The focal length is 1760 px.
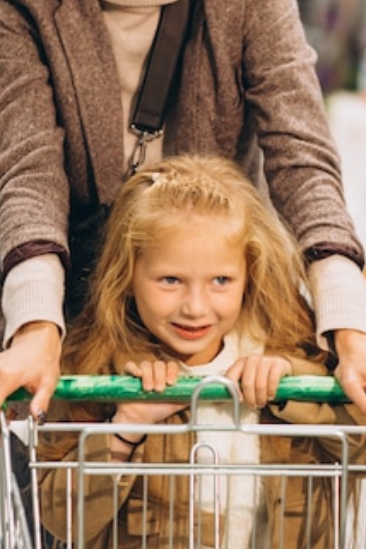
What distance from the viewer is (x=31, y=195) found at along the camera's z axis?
7.57 ft

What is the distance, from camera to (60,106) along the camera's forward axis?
2.42 m

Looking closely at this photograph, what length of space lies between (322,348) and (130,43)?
522 millimetres

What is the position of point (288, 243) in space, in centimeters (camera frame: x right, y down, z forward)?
(14, -4, 235)

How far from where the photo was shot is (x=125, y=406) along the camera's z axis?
7.21 ft

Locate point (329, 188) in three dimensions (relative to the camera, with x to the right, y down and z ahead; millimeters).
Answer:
(196, -114, 2359)

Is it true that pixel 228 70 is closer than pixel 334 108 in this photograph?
Yes

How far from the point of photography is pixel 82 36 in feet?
7.94

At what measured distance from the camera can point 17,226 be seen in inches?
89.6

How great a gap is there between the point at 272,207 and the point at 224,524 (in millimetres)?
513

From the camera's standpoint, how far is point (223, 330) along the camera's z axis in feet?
7.50

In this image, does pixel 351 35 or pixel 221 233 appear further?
pixel 351 35

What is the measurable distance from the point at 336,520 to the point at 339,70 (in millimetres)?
9491

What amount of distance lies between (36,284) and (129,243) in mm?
144

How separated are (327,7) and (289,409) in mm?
10339

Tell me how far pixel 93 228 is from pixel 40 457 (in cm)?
39

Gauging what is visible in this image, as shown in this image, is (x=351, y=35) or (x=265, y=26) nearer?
(x=265, y=26)

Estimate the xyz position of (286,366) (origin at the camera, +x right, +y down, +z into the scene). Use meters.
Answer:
(0.13, 0.11, 2.14)

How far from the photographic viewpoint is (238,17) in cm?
246

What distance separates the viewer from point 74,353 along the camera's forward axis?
235cm

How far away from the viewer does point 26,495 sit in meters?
2.47
